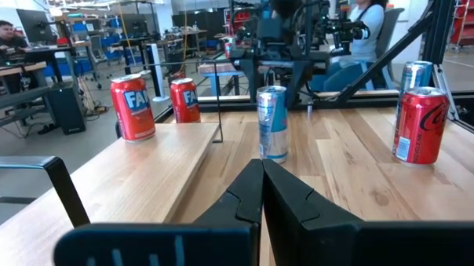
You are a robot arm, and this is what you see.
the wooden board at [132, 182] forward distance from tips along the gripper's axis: 9 in.
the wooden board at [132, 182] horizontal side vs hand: Left.
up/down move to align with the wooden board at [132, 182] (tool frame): 6 in down.
